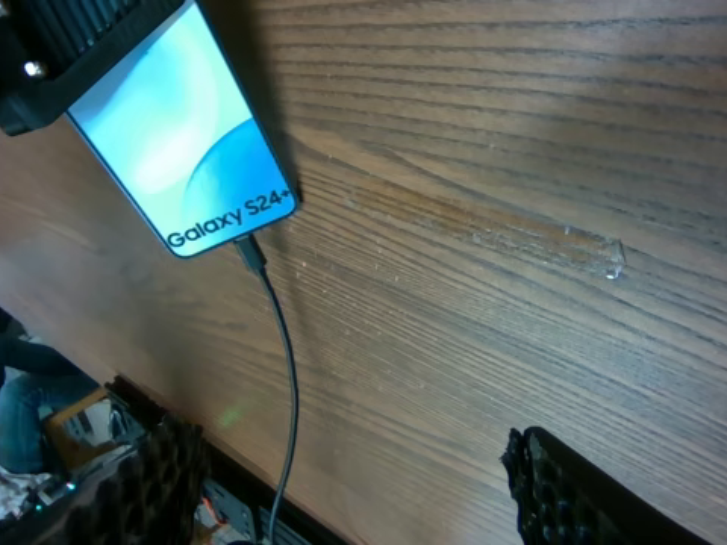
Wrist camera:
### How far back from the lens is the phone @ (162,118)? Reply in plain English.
The phone @ (162,118) appears at a camera distance of 22.3 centimeters.

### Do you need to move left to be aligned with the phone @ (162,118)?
Yes

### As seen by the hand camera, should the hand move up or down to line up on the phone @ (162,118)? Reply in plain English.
From the wrist cam's viewpoint, getting the tool on the phone @ (162,118) means going up.

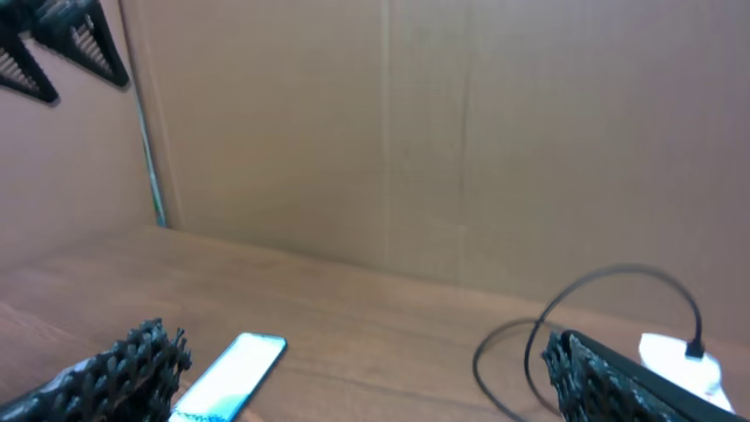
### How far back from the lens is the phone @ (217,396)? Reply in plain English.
The phone @ (217,396) appears at a camera distance of 44.0 centimeters.

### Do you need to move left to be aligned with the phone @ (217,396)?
Yes

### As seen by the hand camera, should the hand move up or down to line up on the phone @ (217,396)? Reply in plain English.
From the wrist cam's viewpoint, getting the tool on the phone @ (217,396) means going down.

